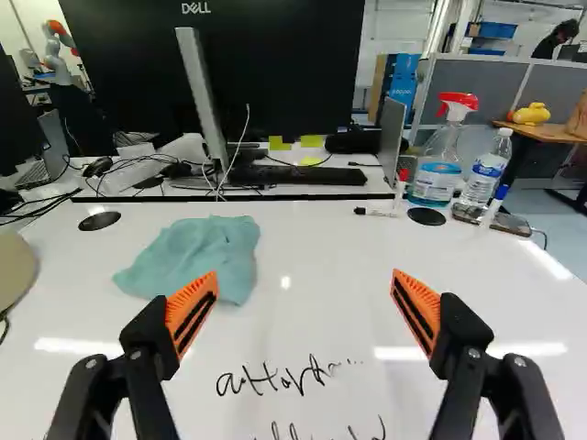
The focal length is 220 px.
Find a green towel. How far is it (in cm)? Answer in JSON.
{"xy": [197, 256], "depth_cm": 39.2}
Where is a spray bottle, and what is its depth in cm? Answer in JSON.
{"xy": [437, 156], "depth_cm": 52.8}
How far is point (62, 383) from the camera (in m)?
0.249
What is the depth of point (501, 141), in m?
0.470
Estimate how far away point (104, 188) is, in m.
0.641
